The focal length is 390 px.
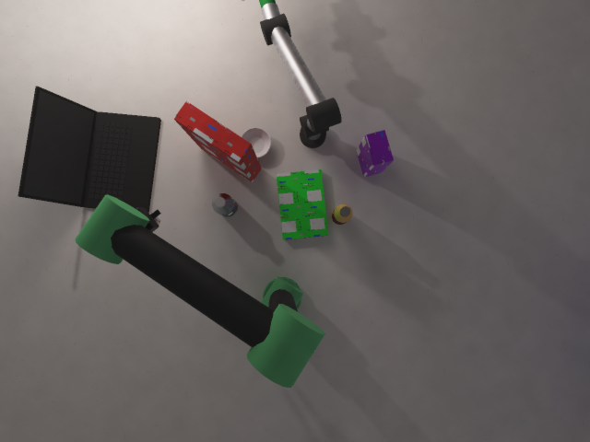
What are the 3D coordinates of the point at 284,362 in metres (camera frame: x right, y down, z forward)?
(-0.017, 0.226, 0.626)

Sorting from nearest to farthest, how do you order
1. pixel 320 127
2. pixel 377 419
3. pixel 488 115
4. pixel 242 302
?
pixel 242 302
pixel 320 127
pixel 377 419
pixel 488 115

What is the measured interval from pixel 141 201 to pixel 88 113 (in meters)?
0.336

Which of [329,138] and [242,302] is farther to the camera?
[329,138]

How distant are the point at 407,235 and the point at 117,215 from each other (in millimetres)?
893

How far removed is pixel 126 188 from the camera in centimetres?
129.4

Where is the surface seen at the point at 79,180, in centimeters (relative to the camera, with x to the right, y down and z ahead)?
(-69.9, -13.3, 127.3)

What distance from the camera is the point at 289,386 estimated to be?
642 mm

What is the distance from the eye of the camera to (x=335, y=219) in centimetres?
122.0

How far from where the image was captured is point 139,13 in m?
1.358

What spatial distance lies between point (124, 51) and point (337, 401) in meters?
1.368

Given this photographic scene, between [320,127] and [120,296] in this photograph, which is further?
[120,296]

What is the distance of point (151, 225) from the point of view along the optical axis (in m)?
0.887

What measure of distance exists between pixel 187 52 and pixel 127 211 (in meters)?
0.829

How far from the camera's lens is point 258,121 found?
4.337 ft

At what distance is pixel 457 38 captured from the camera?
1342mm

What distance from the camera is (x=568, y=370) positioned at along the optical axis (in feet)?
4.082
